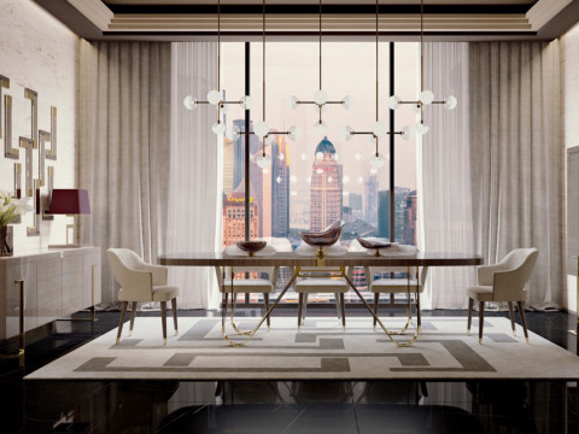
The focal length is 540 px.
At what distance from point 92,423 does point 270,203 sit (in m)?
3.77

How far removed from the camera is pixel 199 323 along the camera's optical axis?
504cm

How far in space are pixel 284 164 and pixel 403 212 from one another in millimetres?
1436

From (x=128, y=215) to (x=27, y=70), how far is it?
1714 mm

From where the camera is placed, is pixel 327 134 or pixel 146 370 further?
pixel 327 134

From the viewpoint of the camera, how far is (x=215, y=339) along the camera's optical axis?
14.2ft

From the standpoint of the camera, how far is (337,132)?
593 centimetres

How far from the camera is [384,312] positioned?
563cm

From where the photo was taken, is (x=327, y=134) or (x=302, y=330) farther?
(x=327, y=134)

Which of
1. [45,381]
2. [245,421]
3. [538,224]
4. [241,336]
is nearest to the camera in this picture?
[245,421]

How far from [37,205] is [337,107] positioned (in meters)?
3.14

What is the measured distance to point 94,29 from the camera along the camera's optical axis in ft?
18.3

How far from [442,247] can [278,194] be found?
189 centimetres

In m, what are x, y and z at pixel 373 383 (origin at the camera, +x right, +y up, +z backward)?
(0.48, -0.96, -3.11)

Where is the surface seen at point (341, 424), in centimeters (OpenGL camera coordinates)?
(24, -96, -249)

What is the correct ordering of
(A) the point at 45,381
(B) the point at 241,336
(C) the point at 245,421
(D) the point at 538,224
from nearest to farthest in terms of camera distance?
(C) the point at 245,421 < (A) the point at 45,381 < (B) the point at 241,336 < (D) the point at 538,224

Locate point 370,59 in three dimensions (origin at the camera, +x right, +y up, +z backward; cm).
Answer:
(90, 175, -597)

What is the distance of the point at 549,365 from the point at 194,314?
3.46m

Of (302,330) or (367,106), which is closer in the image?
(302,330)

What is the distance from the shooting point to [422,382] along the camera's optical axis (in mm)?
3126

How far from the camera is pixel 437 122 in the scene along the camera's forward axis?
5869 mm

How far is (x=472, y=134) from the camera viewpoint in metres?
5.77

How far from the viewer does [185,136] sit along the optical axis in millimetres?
5981
